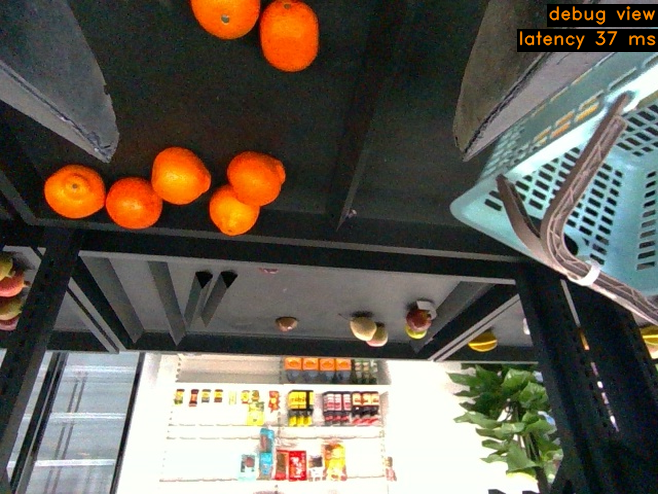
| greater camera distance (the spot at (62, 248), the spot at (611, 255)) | The spot at (62, 248). |
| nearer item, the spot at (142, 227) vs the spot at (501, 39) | The spot at (501, 39). |
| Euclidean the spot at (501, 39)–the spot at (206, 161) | 692 mm. |
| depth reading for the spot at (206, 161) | 717 mm. |
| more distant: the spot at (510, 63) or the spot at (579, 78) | The spot at (579, 78). |
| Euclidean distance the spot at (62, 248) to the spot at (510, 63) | 888 mm. |
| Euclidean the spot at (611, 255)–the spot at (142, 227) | 754 mm. |
